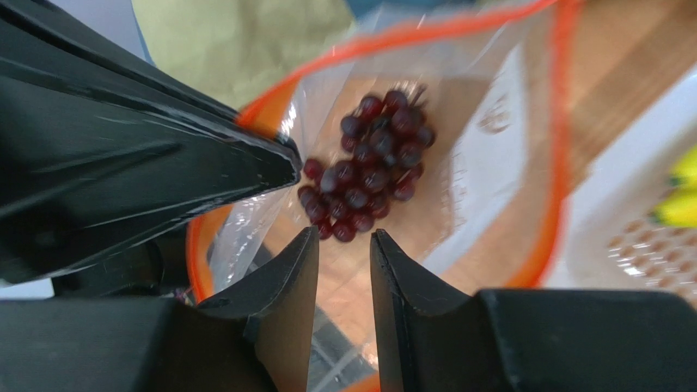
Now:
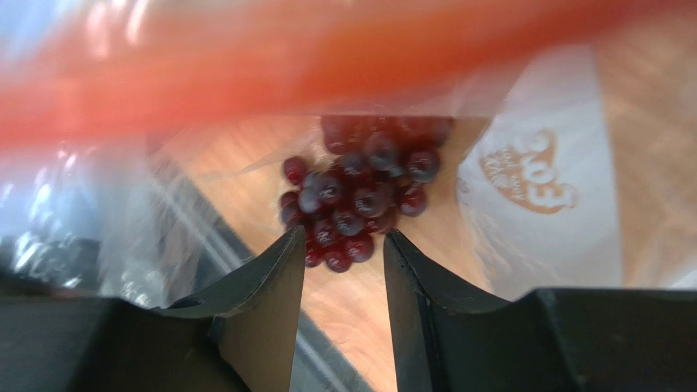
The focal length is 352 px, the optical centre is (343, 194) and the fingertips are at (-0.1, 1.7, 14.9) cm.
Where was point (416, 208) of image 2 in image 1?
[405, 194]
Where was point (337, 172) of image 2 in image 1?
[350, 160]
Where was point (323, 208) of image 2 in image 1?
[338, 187]
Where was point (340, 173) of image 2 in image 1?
[352, 160]
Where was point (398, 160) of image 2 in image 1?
[393, 150]
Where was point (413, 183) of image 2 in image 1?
[403, 173]
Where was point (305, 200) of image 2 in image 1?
[324, 182]
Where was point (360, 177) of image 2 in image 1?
[367, 161]
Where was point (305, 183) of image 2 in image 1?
[322, 176]
